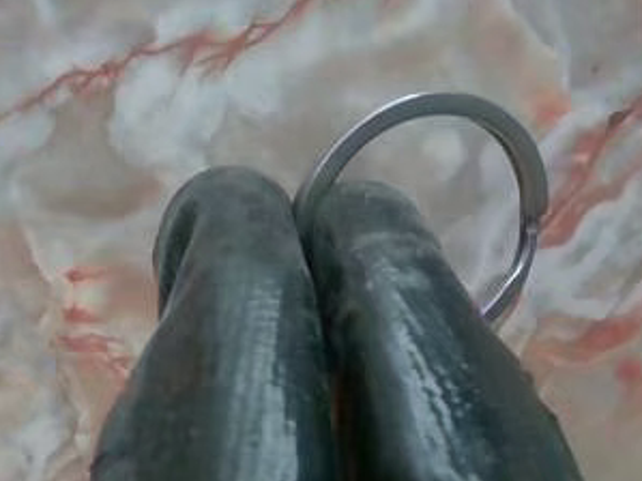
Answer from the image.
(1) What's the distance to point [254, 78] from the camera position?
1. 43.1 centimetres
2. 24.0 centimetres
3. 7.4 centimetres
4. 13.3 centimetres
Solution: 1
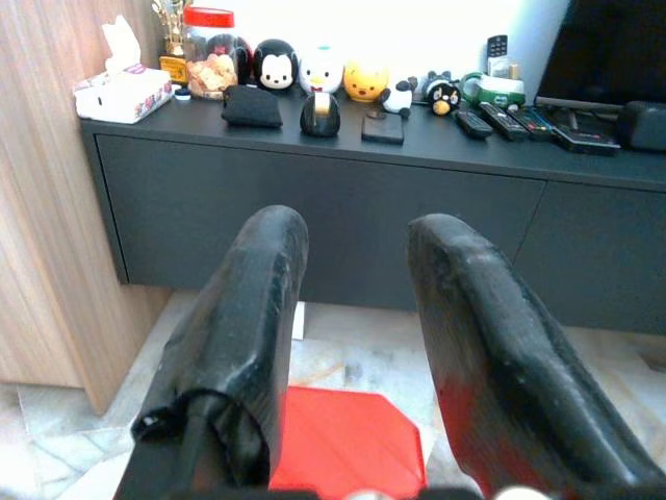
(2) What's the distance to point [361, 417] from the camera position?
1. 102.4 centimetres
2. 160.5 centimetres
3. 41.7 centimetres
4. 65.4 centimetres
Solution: 3
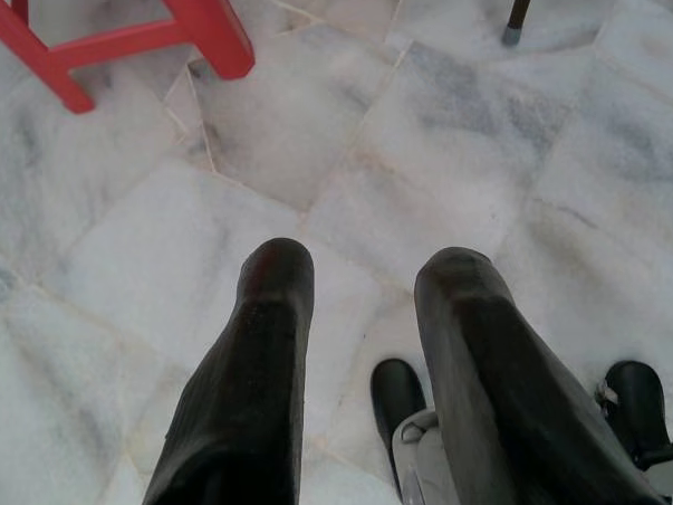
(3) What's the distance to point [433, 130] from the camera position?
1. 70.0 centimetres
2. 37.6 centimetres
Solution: 1
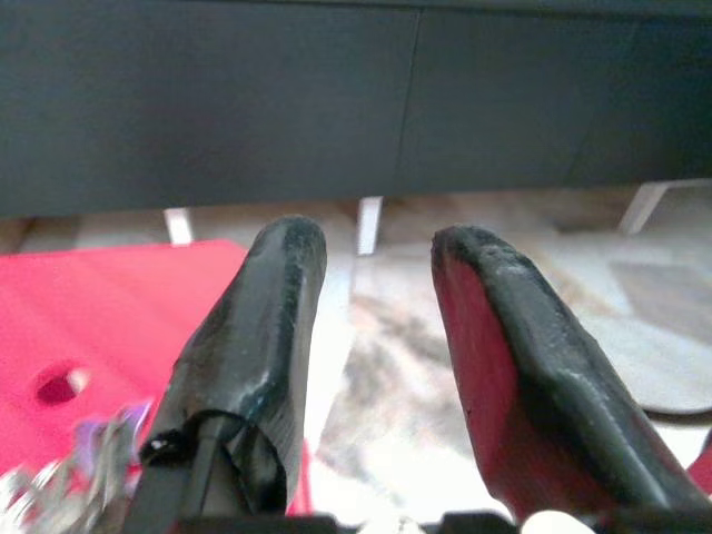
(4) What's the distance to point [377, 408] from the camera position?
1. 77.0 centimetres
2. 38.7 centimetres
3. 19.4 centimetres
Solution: 1
